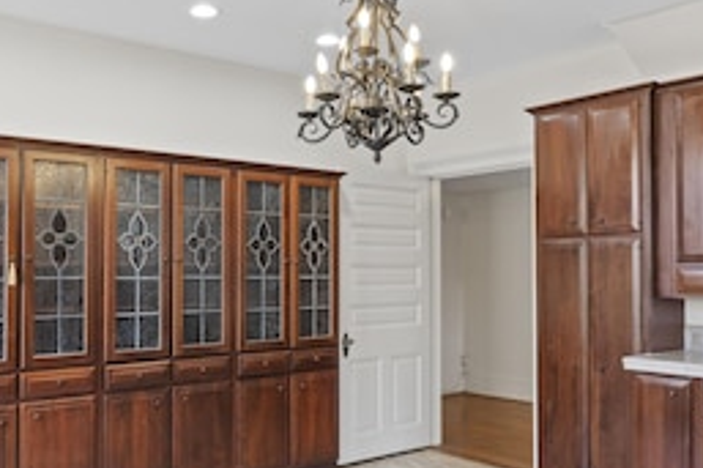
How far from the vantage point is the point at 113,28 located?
4154 mm

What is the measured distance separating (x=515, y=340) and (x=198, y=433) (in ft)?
15.1

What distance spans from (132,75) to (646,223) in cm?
314

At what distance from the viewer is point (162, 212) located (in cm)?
415

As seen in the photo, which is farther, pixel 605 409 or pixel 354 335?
pixel 354 335

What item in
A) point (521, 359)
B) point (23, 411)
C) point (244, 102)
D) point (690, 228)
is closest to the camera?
point (23, 411)

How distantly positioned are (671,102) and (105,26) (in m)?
3.20

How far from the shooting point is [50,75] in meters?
4.05

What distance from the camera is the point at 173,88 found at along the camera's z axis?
15.2 ft

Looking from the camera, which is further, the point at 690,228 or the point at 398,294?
the point at 398,294

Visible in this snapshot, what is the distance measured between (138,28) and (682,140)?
3108mm

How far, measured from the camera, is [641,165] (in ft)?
14.1

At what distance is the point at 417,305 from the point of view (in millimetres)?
5791

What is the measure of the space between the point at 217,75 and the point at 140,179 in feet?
3.78

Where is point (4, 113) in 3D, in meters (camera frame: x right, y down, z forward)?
(-1.98, -0.68, 3.85)

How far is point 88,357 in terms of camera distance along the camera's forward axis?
148 inches

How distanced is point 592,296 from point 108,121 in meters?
3.10

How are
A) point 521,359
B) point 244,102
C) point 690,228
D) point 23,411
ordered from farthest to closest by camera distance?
point 521,359, point 244,102, point 690,228, point 23,411

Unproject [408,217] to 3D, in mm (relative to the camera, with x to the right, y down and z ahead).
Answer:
(396, -118, 5757)

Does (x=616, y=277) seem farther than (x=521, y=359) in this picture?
No

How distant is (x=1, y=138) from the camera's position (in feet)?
11.3

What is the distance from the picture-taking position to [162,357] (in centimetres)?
409

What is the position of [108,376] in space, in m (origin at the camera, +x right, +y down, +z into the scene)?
(-1.37, 0.79, 3.82)
